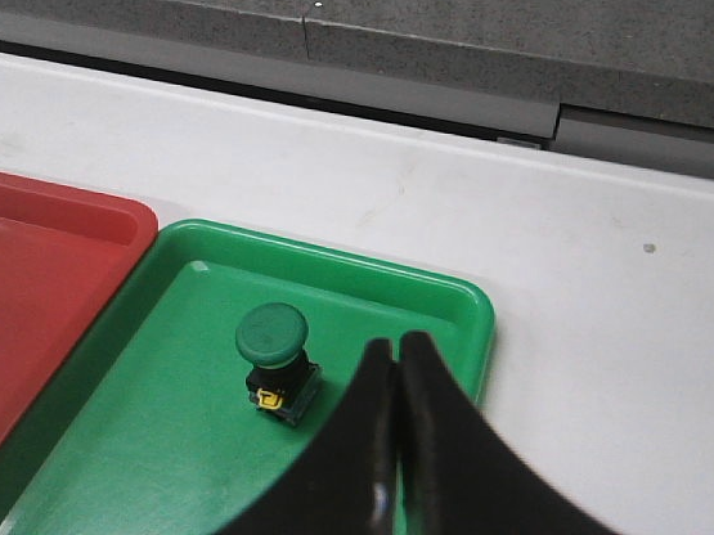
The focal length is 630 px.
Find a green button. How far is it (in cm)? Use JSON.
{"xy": [272, 335], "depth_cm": 34.0}
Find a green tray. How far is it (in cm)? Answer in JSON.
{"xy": [169, 450], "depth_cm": 37.5}
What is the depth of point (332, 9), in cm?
54.8
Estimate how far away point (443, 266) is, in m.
0.474
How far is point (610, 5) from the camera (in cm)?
55.0
